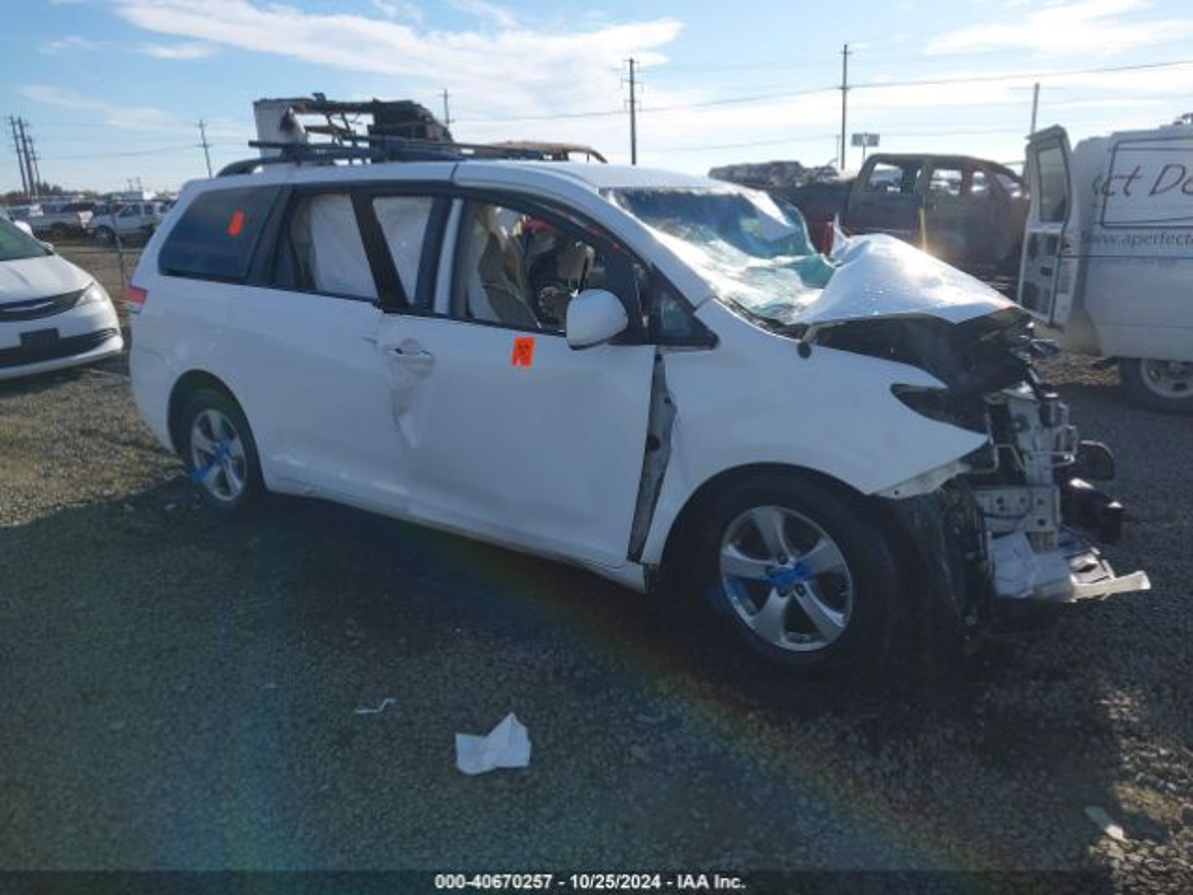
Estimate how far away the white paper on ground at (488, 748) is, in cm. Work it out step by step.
Edge pixels: (454, 744), (531, 744)
True size ≈ 25.2 cm
Size in the image = 531 - 454 = 77 px
Focal length ≈ 920 px
Depth = focal length * true size / size in the image = 920 * 25.2 / 77 = 301.1 cm
